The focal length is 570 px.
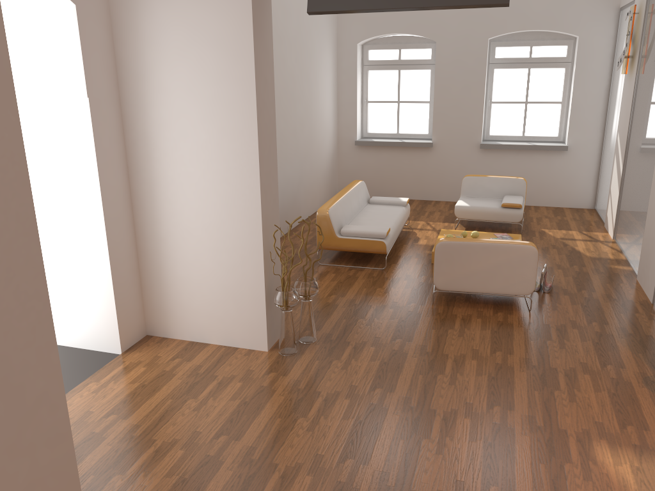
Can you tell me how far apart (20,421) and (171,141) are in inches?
101

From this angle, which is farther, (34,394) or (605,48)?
(605,48)

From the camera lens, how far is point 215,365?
4.35 metres

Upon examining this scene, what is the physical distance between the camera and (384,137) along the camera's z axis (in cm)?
1011

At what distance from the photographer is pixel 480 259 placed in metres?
5.17

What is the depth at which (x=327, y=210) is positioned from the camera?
6444 millimetres

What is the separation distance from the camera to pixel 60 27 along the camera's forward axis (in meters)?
3.87

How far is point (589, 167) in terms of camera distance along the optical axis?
29.4ft

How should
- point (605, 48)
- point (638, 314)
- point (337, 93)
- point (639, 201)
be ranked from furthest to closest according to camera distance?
point (337, 93) > point (605, 48) > point (639, 201) > point (638, 314)

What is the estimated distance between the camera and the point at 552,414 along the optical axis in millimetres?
3681

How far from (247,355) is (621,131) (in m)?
5.87

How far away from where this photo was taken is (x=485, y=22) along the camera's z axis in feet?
28.9

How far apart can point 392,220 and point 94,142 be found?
395cm

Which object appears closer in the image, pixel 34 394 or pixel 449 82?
pixel 34 394

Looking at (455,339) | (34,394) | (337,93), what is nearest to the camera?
(34,394)

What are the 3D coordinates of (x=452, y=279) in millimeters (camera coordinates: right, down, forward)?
(1163, 312, 5274)

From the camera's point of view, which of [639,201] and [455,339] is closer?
[455,339]

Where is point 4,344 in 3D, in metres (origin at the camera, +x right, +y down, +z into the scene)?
(-1.18, 0.36, 2.07)

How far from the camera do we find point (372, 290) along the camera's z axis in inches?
229

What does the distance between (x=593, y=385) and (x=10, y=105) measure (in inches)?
154

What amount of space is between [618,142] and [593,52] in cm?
180

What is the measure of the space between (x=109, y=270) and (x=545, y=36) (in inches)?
302

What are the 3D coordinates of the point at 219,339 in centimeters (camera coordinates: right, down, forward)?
(-89, 78, 466)
